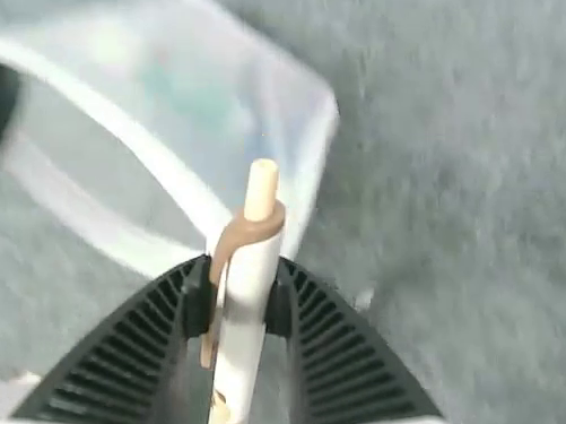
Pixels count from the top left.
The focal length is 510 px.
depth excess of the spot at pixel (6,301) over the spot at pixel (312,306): 25.0 cm
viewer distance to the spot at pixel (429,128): 32.8 cm
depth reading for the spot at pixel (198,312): 12.1 cm
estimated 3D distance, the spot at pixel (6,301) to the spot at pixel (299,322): 32.9 cm
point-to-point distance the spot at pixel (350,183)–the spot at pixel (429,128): 6.2 cm
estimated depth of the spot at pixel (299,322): 10.8 cm
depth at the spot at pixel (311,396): 8.9 cm
